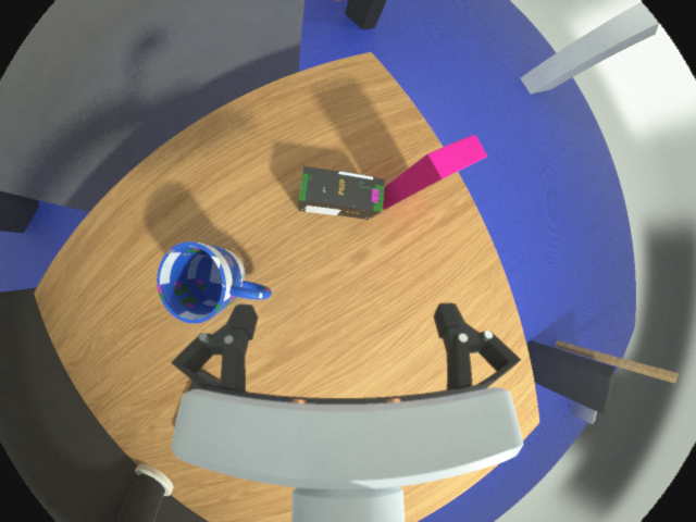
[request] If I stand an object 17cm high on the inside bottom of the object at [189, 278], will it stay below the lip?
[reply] No
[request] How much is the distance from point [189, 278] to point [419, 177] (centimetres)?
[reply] 29cm
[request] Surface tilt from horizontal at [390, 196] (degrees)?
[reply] 90 deg
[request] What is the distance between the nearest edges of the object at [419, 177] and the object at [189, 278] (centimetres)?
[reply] 18cm
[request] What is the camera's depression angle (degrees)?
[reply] 78 deg
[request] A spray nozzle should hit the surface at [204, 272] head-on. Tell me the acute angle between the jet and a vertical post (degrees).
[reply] 0 deg
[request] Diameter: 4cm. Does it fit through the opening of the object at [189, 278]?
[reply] Yes
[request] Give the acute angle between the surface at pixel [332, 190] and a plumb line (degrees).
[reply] 90 deg
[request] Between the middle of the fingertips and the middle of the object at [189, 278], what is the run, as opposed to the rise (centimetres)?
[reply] 13cm
